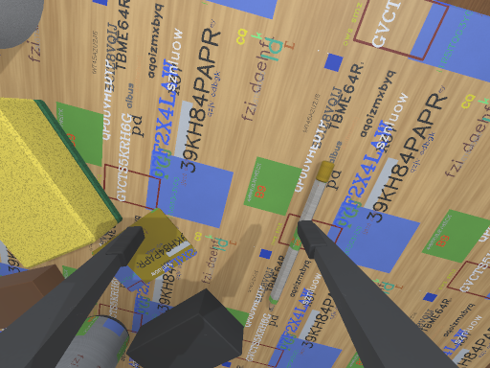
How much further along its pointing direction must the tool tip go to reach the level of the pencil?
Estimated 41mm.
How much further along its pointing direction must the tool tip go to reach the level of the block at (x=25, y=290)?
Estimated 48mm.
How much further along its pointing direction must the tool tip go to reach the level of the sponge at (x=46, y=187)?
Estimated 35mm.
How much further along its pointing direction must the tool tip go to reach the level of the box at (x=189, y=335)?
Estimated 25mm.
